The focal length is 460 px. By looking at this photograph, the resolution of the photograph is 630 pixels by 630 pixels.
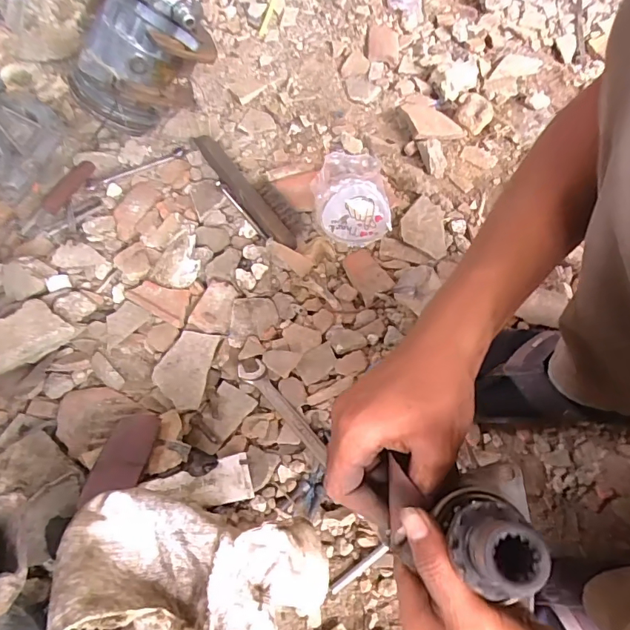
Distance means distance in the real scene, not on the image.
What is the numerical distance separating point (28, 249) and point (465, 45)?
0.77 meters

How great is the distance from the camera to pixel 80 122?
0.74 meters

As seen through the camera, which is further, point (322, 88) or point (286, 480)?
point (322, 88)

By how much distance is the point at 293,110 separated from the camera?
0.73 m

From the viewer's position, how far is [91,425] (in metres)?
0.51

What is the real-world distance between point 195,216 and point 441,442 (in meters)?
0.48

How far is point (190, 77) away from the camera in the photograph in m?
0.75

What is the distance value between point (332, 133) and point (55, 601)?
24.93 inches

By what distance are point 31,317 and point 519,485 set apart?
520 millimetres

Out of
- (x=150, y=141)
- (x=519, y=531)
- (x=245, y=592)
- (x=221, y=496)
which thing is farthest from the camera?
(x=150, y=141)

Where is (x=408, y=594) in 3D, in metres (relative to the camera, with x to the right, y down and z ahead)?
(0.056, 0.168, 0.278)

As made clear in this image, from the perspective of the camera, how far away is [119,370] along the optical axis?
0.54 meters

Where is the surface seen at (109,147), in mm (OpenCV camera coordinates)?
(-305, -248, 685)

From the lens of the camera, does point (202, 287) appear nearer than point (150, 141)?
Yes

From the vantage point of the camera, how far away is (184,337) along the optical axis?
549 millimetres

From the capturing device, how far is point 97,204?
2.165ft

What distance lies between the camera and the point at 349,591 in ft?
1.46

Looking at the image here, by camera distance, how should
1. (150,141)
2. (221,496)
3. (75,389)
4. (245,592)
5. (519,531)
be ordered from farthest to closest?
(150,141) > (75,389) > (221,496) > (245,592) > (519,531)

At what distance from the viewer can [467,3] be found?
0.86 metres

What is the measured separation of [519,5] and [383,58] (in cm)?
30.3

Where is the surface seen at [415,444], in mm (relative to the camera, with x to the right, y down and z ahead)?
(60, 77, 274)

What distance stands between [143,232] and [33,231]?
0.16 metres

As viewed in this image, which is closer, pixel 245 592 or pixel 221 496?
pixel 245 592
